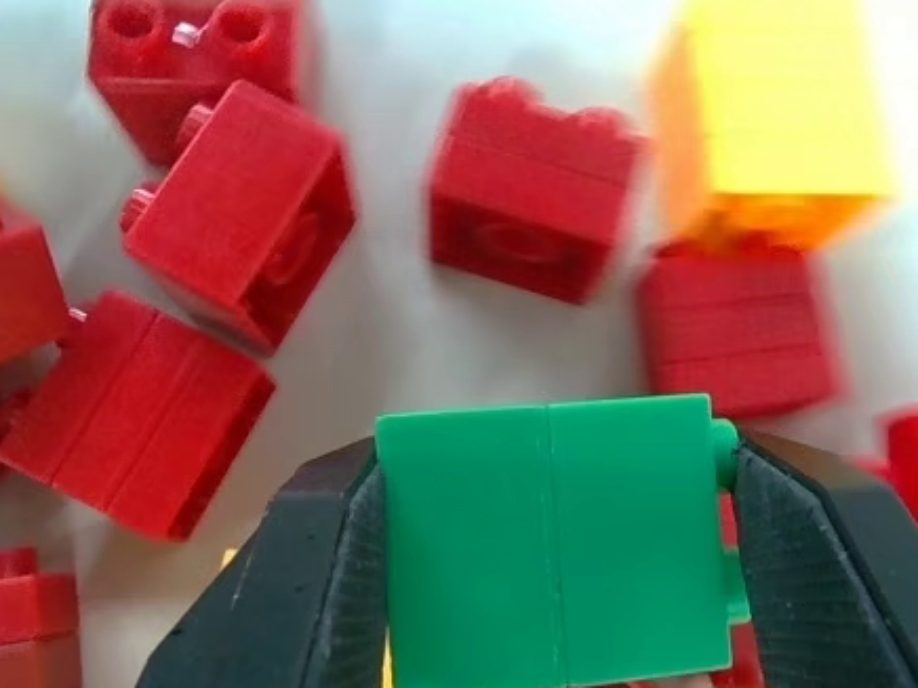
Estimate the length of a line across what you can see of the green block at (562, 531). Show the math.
Real span ≈ 3.2 cm
Endpoints: (553, 404), (574, 687)
Apparent span = √((574 − 553)² + (687 − 404)²) = 284 px
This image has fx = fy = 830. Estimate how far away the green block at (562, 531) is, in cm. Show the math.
Depth = focal length × real span ÷ apparent span = 830 × 3.2 ÷ 284 = 9.4 cm
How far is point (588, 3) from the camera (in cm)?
16.8
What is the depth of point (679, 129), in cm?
14.6
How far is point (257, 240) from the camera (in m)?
0.12
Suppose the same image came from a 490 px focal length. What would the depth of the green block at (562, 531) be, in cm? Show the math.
Depth = focal length × real span ÷ apparent span = 490 × 3.2 ÷ 284 = 5.5 cm
